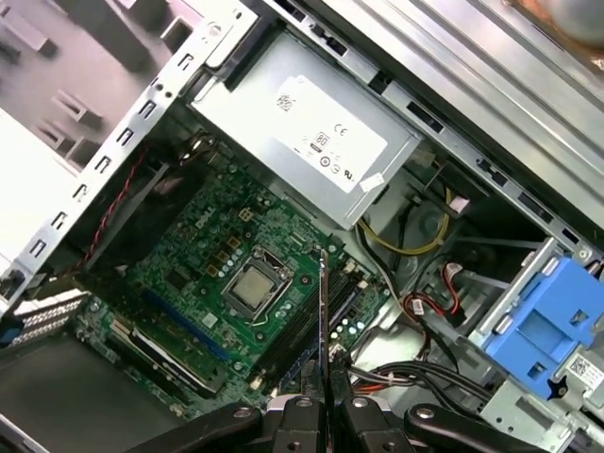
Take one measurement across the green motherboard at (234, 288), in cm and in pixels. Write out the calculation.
Physical span ≈ 24.2 cm
Edges: (153, 392), (296, 209)
Span in pixels = √((296 − 153)² + (392 − 209)²) = 232 px
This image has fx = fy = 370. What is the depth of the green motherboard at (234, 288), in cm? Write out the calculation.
Distance = focal length × physical span / span in pixels = 370 × 24.2 / 232 = 38.6 cm
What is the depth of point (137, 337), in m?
0.32
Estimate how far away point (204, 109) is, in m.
0.24
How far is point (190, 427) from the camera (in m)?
0.10
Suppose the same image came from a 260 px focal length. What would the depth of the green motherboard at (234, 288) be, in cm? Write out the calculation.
Distance = focal length × physical span / span in pixels = 260 × 24.2 / 232 = 27.1 cm
